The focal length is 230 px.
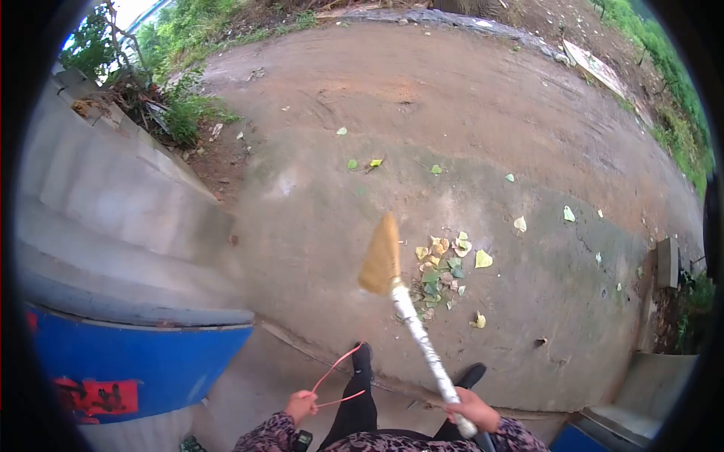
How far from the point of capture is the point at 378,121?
1.63 m

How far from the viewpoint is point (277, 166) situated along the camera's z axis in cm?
156.9

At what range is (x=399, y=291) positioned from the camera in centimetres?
71.0

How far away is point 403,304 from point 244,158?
1.73m

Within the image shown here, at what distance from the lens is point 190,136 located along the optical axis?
159.5 cm

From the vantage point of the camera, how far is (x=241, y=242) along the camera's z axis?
1371 millimetres

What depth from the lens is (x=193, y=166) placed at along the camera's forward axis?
1751 mm

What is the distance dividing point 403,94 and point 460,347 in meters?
1.84

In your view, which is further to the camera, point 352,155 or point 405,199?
point 352,155

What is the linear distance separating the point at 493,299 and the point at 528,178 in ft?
2.83

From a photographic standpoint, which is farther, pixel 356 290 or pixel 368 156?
pixel 368 156

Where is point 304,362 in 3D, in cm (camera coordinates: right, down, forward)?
(-39.8, 82.3, 119.6)

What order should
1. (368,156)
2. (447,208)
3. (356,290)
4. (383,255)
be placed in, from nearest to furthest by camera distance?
(383,255), (356,290), (447,208), (368,156)

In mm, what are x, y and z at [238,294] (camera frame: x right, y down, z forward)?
(-802, 417, 1215)

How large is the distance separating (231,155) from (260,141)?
330 millimetres

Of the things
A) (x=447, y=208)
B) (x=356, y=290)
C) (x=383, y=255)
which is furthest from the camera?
(x=447, y=208)

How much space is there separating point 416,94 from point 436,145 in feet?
1.84

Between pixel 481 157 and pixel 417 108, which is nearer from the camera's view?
pixel 481 157

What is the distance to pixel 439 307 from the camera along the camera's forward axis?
3.644ft

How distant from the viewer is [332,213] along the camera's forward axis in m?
1.37

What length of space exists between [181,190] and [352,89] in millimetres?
1578

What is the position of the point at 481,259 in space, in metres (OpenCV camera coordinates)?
(0.605, 0.179, 1.147)

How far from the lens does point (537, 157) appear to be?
4.371 feet
